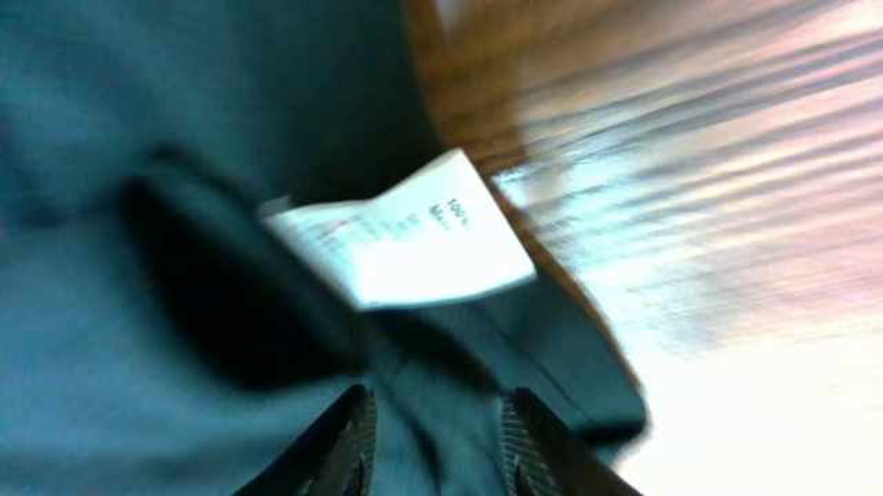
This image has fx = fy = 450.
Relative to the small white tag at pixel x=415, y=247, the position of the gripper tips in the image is lower.
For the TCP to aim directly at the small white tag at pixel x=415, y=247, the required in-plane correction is 0.00 m to the left and 0.04 m up.
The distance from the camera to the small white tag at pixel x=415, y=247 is 0.08 m.
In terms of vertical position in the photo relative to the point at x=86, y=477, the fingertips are further up.
